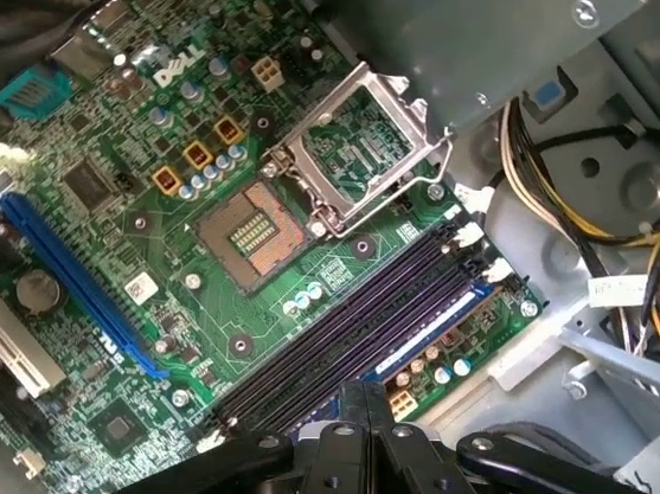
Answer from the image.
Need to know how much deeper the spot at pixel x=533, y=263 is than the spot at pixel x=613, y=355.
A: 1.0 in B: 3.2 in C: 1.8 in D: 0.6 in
C: 1.8 in
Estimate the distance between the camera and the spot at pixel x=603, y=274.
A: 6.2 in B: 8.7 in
B: 8.7 in
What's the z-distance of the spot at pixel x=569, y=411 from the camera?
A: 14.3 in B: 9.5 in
B: 9.5 in
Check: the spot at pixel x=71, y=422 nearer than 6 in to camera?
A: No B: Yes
A: No
